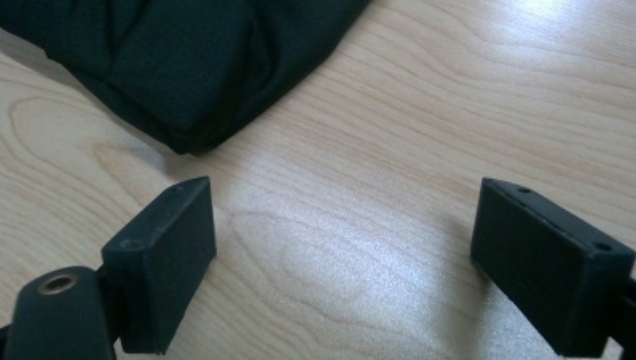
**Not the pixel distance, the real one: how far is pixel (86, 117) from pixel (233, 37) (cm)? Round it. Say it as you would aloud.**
seven centimetres

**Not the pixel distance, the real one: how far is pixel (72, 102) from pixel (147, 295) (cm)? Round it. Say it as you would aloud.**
eleven centimetres

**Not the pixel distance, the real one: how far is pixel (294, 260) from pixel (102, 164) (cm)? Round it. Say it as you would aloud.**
seven centimetres

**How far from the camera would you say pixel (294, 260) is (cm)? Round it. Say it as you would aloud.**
ten centimetres

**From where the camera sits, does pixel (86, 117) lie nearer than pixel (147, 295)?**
no

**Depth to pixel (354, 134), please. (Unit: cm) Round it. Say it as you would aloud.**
twelve centimetres

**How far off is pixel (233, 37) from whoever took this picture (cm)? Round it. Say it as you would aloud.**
eleven centimetres

